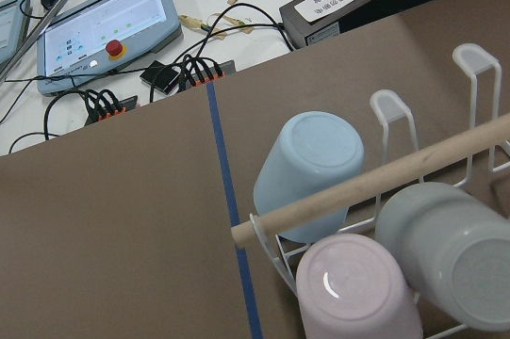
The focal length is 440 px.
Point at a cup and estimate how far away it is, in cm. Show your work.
Location: (448, 240)
Endpoints: (425, 298), (488, 208)
Size in pixels = √((488 - 425)² + (298 - 208)²) = 110 px
Physical size ≈ 6.0 cm
Depth = focal length × physical size / size in pixels = 440 × 6.0 / 110 = 24.0 cm
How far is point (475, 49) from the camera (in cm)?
29.3
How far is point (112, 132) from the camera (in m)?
0.584
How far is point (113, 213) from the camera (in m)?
0.512
